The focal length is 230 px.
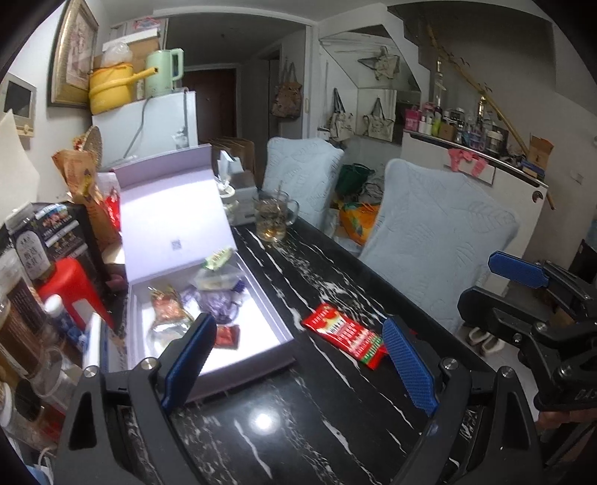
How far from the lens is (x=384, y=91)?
2007 millimetres

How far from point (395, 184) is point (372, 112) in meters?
2.056

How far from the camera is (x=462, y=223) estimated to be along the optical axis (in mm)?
500

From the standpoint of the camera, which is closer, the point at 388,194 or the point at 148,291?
the point at 148,291

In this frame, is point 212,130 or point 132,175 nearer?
point 132,175

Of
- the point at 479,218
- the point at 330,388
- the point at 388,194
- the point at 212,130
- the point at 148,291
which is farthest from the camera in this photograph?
the point at 212,130

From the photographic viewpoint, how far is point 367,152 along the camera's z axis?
2197 mm

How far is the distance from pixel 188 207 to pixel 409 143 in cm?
167.8

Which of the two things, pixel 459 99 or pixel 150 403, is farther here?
pixel 459 99

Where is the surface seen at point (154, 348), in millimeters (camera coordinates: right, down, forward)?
(-227, 152, 289)

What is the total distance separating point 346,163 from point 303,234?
6.362 feet

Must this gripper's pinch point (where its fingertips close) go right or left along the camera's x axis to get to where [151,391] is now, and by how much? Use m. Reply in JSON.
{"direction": "left", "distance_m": 0.047}

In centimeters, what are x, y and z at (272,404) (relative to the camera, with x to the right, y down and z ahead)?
(-3.1, 19.4, 24.5)

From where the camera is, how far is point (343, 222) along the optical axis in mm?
1685

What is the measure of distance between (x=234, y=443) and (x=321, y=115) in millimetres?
2227

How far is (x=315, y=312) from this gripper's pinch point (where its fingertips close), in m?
0.262

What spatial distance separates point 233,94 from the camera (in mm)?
3080

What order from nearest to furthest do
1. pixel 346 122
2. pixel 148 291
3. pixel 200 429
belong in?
1. pixel 200 429
2. pixel 148 291
3. pixel 346 122

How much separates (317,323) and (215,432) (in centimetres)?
22.7

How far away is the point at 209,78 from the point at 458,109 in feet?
11.592

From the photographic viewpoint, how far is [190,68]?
2422 millimetres

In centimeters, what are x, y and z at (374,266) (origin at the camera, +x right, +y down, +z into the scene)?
(24.3, 4.5, 69.5)

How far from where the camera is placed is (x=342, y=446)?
195 mm

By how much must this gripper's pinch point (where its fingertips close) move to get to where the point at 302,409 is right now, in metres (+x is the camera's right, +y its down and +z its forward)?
(0.007, 0.163, 0.109)

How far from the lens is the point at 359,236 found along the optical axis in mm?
1528

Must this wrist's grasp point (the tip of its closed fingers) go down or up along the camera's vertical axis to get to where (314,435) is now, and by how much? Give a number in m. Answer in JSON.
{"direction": "down", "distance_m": 0.184}

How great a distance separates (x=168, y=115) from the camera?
2.522 feet
